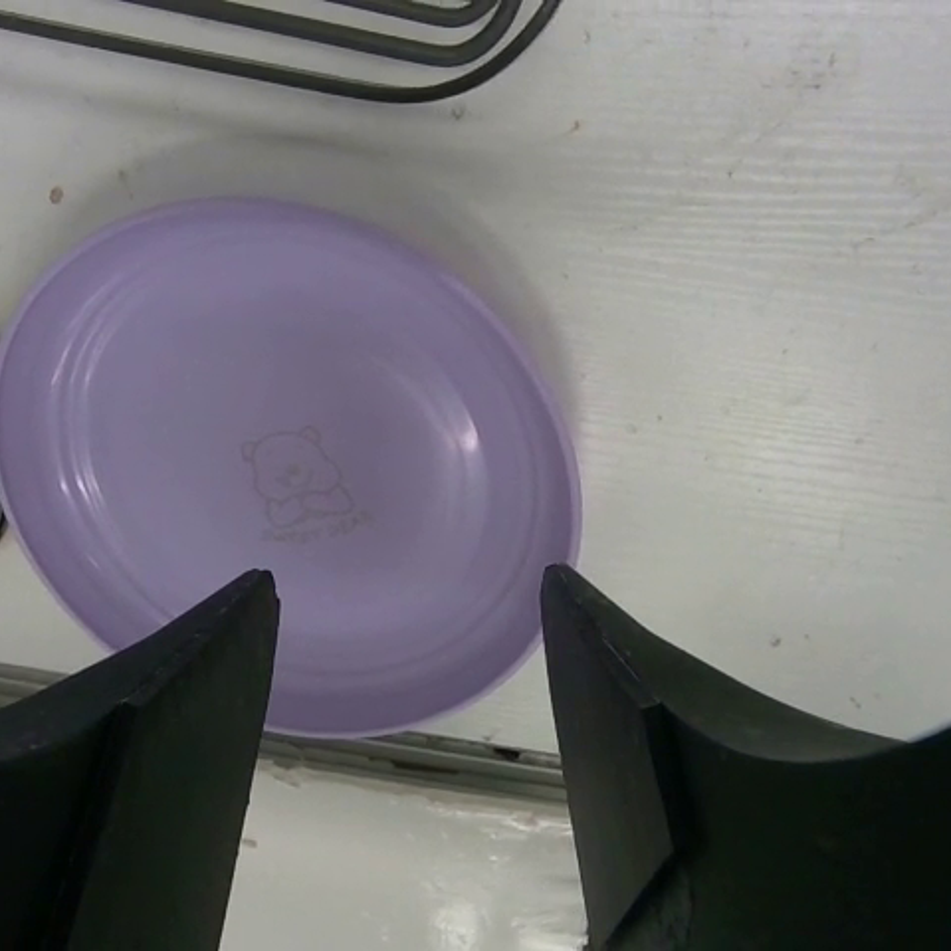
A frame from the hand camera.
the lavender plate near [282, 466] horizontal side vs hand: left
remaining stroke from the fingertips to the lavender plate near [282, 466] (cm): 10.0
